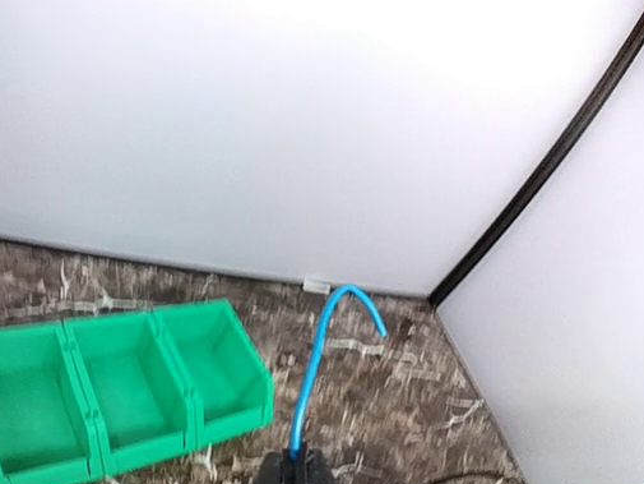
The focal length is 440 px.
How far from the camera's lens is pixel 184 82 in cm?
53.8

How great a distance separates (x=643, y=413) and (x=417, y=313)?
561mm

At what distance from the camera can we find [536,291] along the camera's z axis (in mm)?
905

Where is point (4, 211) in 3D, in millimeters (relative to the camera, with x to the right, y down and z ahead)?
(-492, -47, 554)

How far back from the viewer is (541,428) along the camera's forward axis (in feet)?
2.69

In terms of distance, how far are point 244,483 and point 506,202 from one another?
0.81 meters

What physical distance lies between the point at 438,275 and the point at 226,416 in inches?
26.92

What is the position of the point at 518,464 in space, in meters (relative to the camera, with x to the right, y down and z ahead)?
(0.450, 0.495, 0.835)

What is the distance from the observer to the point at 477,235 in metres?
1.02

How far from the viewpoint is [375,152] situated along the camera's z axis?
736 mm

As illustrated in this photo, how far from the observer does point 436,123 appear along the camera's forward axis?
0.74 metres

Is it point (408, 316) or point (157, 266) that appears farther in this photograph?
point (408, 316)

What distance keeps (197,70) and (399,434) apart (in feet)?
2.13

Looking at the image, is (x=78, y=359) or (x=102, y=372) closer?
(x=78, y=359)

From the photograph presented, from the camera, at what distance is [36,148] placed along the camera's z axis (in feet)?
1.69

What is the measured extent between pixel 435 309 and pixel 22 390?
960 millimetres

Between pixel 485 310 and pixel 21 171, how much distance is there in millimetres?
1005

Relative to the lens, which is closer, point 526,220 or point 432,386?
point 432,386

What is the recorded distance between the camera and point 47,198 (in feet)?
1.88

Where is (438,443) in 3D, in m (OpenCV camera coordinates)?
(0.215, 0.363, 0.720)

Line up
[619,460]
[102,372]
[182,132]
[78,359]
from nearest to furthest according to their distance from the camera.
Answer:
[78,359] → [102,372] → [182,132] → [619,460]

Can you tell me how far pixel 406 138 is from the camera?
736 mm

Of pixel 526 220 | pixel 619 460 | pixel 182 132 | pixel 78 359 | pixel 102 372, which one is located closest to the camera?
pixel 78 359
